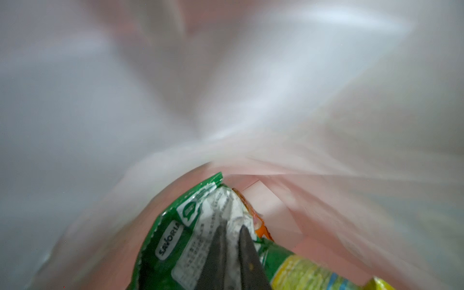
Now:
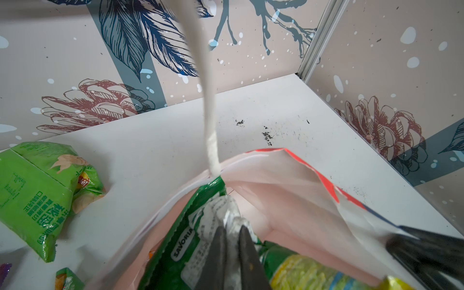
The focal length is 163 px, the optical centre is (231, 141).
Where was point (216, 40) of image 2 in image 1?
out of view
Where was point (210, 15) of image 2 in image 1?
out of view
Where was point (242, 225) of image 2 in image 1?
on the gripper
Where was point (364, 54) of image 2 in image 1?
out of view
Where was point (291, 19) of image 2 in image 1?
out of view
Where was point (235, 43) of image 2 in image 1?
out of view
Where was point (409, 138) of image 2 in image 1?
out of view
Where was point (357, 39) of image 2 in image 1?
out of view
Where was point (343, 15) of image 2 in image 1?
out of view
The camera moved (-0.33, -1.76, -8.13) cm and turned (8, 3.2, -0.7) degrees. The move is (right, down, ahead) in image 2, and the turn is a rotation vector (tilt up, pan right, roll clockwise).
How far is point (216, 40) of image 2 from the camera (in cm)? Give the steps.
Match in image 1: out of view, so can't triangulate
Depth by eye: about 45.6 cm
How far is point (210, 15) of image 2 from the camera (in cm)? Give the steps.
Match in image 1: out of view, so can't triangulate
Depth by eye: about 40.6 cm
